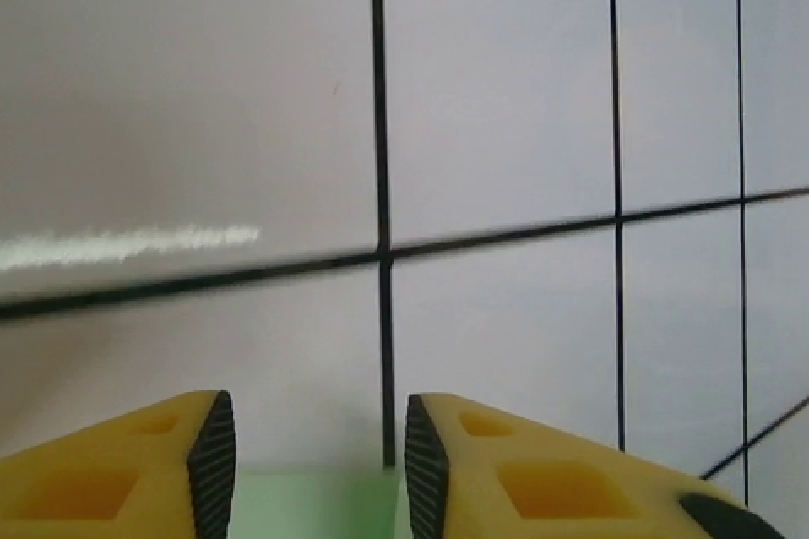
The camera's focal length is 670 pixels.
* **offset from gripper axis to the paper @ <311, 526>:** left 0.1 cm / down 4.7 cm
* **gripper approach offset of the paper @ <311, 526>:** 1.8 cm
